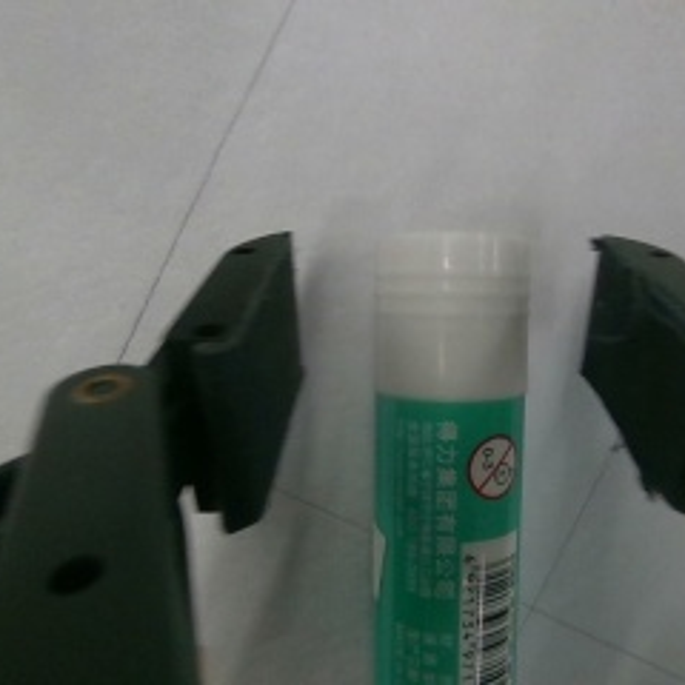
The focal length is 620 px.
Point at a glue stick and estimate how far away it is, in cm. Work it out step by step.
Position in the image: (449, 275)
Edge pixels: (378, 458), (521, 460)
Size in pixels = sqrt((521 - 378)**2 + (460 - 458)**2) = 143 px
Physical size ~ 2.2 cm
Distance = focal length * physical size / size in pixels = 620 * 2.2 / 143 = 9.5 cm
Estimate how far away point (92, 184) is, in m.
0.114
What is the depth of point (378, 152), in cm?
11.5
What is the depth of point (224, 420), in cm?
7.4
